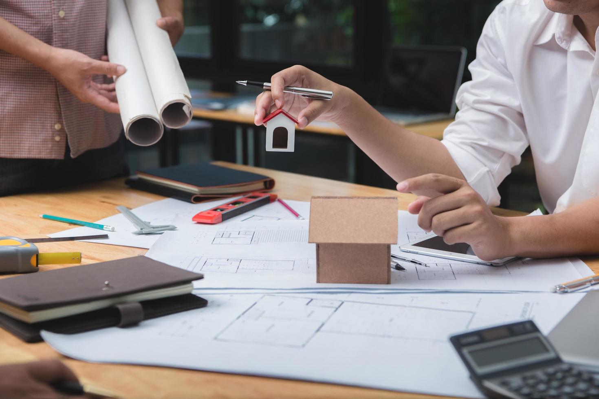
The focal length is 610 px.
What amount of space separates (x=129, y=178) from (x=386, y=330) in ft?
3.30

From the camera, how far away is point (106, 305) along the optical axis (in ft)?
2.51

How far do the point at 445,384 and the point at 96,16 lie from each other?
1.20 meters

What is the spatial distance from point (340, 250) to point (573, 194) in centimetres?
58

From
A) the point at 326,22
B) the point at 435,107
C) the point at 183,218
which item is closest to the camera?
the point at 183,218

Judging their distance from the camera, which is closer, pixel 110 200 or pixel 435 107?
pixel 110 200

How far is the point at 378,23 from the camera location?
3738 millimetres

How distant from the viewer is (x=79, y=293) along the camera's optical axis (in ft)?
2.48

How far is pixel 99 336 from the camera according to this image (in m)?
0.74

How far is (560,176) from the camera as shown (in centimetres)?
136

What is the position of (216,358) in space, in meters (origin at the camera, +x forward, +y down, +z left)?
(0.69, 0.18, 0.09)

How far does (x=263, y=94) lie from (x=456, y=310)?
535 mm

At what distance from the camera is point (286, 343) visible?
0.72 m

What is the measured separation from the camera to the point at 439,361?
683mm

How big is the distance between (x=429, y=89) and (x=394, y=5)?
103cm

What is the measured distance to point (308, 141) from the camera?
4426 millimetres

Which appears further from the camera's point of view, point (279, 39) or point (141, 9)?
point (279, 39)

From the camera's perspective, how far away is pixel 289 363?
676mm

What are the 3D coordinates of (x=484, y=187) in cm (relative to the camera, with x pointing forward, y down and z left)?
(134, -3, -41)

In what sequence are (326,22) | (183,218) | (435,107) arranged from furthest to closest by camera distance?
(326,22)
(435,107)
(183,218)

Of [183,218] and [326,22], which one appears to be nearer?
[183,218]

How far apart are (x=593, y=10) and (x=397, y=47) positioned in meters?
1.85

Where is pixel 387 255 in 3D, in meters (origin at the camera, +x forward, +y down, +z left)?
(0.90, 0.08, -0.13)
